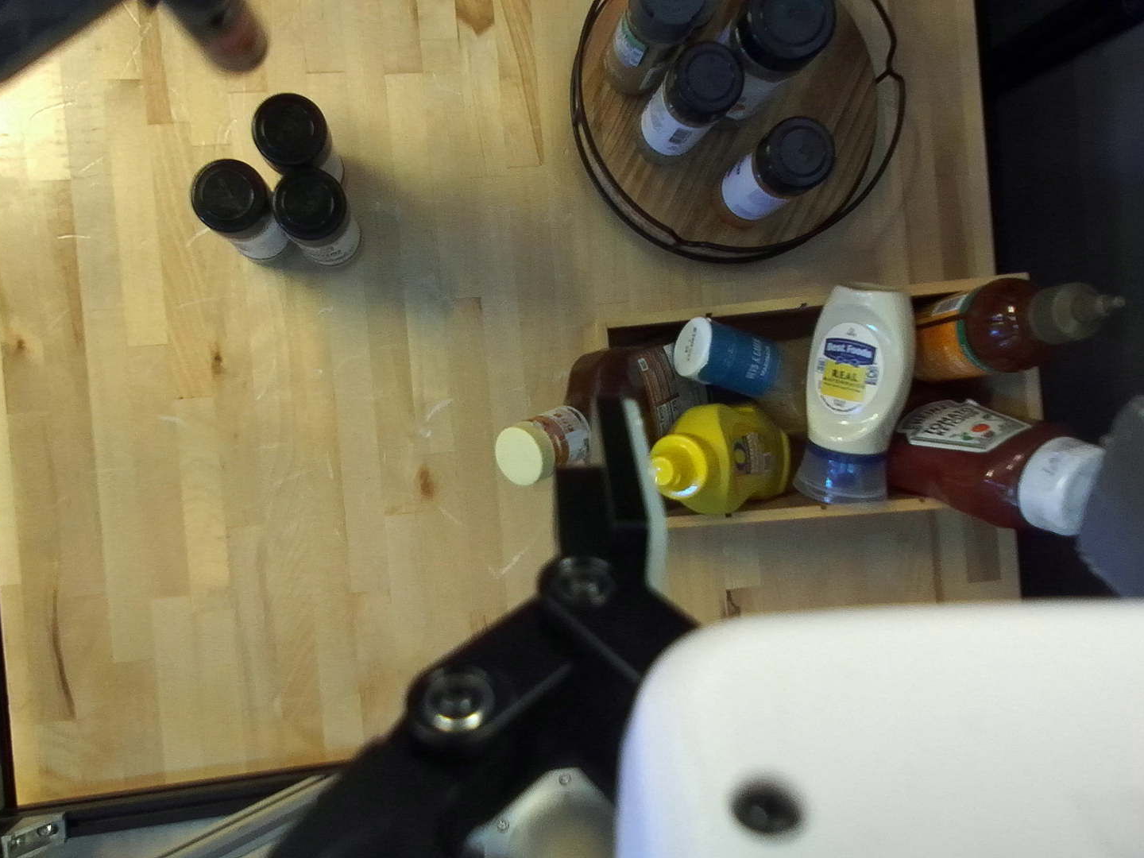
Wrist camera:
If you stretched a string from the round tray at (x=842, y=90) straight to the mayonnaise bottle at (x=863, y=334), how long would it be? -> I get 9.0 in.
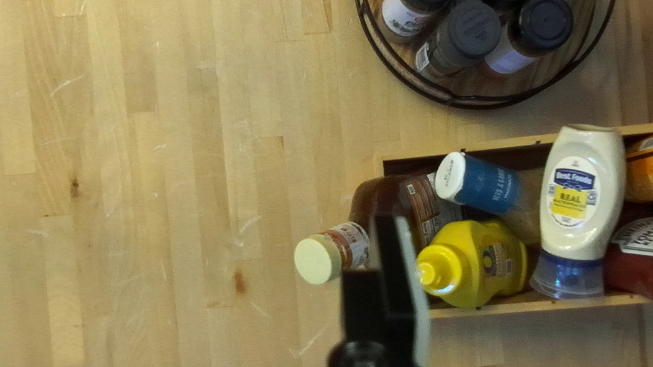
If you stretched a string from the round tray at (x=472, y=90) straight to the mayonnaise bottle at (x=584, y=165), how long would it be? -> I get 5.9 in.
